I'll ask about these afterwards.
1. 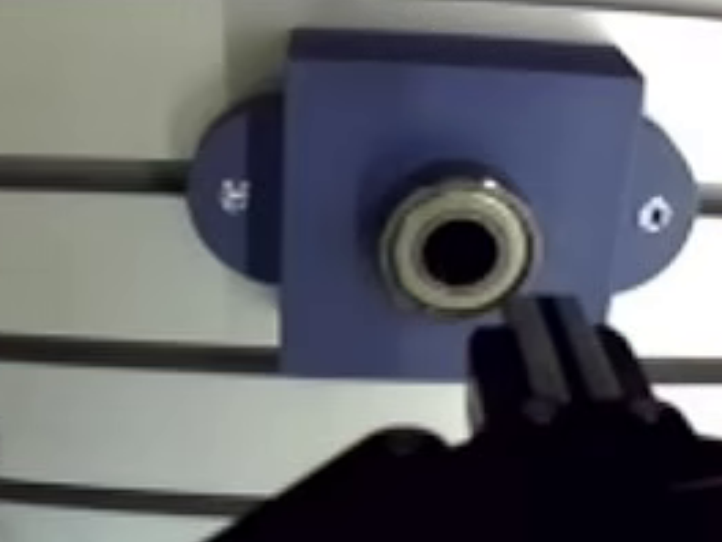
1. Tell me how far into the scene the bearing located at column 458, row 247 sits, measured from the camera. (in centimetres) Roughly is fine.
About 22 centimeters.
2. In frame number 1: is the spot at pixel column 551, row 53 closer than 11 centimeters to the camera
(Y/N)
N.
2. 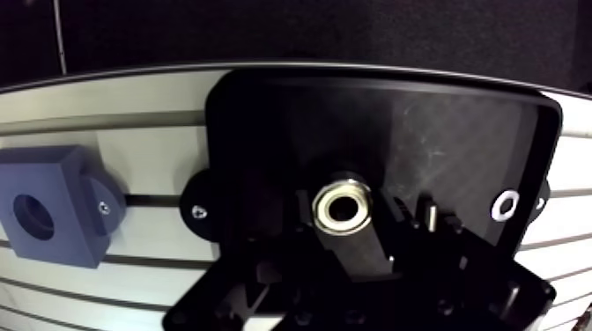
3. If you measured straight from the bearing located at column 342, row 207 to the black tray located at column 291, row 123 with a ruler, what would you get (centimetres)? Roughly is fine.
About 5 centimeters.
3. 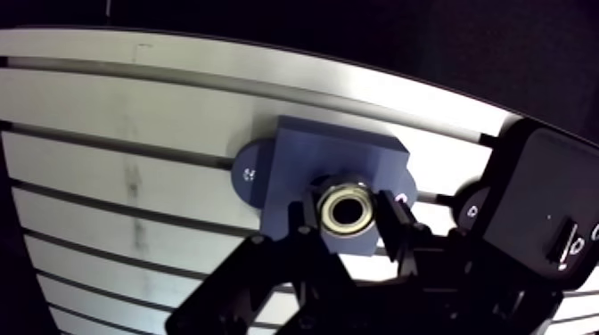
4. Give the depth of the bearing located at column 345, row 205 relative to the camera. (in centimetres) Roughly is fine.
About 18 centimeters.
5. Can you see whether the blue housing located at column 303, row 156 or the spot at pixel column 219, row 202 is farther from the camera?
The spot at pixel column 219, row 202.
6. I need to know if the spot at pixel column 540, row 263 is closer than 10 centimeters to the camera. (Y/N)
N.
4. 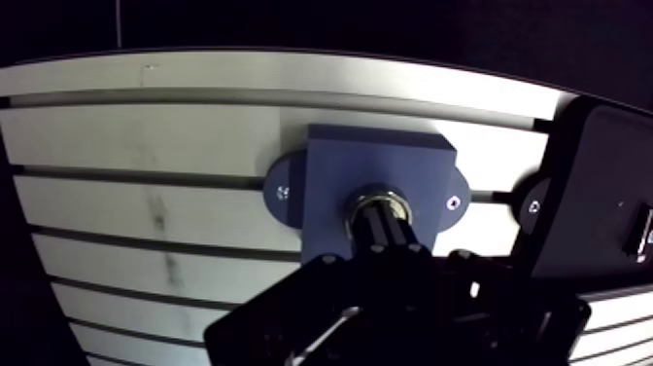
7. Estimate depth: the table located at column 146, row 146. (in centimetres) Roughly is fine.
About 20 centimeters.
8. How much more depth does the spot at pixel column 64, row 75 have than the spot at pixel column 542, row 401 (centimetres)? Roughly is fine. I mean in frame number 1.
About 9 centimeters.
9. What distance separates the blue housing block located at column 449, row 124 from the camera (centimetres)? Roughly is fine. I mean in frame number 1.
About 21 centimeters.
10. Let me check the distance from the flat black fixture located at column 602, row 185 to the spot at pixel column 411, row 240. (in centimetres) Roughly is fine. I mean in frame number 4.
About 18 centimeters.
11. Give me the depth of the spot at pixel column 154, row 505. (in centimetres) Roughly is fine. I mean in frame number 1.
About 29 centimeters.
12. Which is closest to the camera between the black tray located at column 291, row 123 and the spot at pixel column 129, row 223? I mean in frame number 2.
The black tray located at column 291, row 123.
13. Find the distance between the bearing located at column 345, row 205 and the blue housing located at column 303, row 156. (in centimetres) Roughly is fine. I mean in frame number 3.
About 3 centimeters.
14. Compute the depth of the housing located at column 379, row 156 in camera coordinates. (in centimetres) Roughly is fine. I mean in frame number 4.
About 18 centimeters.
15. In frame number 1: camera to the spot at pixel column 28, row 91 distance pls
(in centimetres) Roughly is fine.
About 23 centimeters.
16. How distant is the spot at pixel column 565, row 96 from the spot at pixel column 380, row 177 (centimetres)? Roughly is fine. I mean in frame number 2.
About 14 centimeters.
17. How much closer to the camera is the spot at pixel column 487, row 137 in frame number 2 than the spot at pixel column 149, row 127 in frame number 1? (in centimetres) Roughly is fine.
7 centimeters.
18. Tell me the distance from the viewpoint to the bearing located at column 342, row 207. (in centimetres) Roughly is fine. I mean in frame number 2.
About 18 centimeters.
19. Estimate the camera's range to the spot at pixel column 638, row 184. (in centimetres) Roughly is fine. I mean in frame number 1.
About 24 centimeters.
